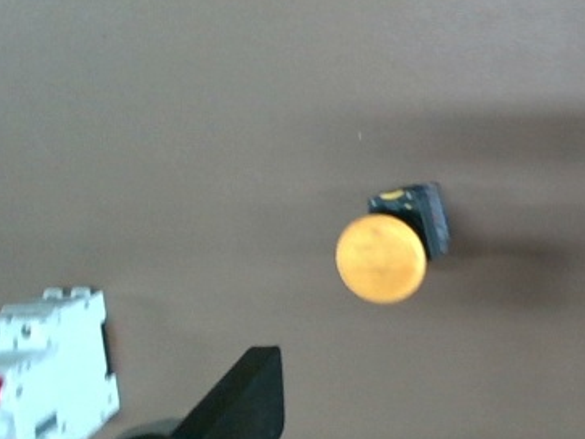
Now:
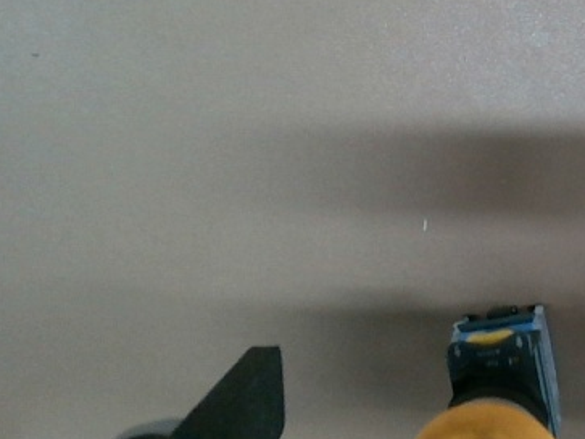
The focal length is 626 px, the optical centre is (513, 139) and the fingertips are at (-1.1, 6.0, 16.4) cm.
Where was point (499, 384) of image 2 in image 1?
[394, 215]
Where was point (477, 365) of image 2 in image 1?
[386, 211]
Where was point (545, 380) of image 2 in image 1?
[428, 219]
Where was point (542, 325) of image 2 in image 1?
[433, 192]
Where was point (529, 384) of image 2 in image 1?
[414, 219]
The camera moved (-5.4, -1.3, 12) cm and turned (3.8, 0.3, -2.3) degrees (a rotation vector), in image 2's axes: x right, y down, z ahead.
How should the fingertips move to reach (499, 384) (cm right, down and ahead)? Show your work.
Match in image 1: (394, 215)
Lens distortion: small
Corrected for the turn = (394, 215) rotated by (-3.8, -0.3, 2.3) degrees = (386, 253)
Shift in y = 253 - 384 = -131 px
Pixels from centre = 253 - 139 = 114 px
Depth = (focal length * move down - pixels from centre * move ahead) / shift = (626 * (-1.3) - 114 * 12) / (-131) = (-813.8 - 1368) / (-131) = -2181.8 / (-131) = 16.7 cm
Right of the camera = (x - centre x) * depth / focal length = (499 - 513) * 16.7 / 626 = -0.4 cm
Down from the camera = (y - centre y) * depth / focal length = (384 - 139) * 16.7 / 626 = 6.5 cm
Offset = (right, down, depth) - fingertips = (-0.4, 6.5, 16.7) - (-1.1, 6.0, 16.4) = (0.7, 0.5, 0.3) cm
Between the fingers? yes
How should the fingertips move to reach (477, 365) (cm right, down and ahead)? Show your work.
Match in image 1: (386, 211)
Lens distortion: small
Corrected for the turn = (386, 211) rotated by (-3.8, -0.3, 2.3) degrees = (378, 248)
Shift in y = 248 - 365 = -117 px
Pixels from centre = 248 - 139 = 109 px
Depth = (focal length * move down - pixels from centre * move ahead) / shift = (626 * (-1.3) - 109 * 12) / (-117) = (-813.8 - 1308) / (-117) = -2121.8 / (-117) = 18.1 cm
Right of the camera = (x - centre x) * depth / focal length = (477 - 513) * 18.1 / 626 = -1.0 cm
Down from the camera = (y - centre y) * depth / focal length = (365 - 139) * 18.1 / 626 = 6.5 cm
Offset = (right, down, depth) - fingertips = (-1.0, 6.5, 18.1) - (-1.1, 6.0, 16.4) = (0.1, 0.5, 1.7) cm
Between the fingers? no
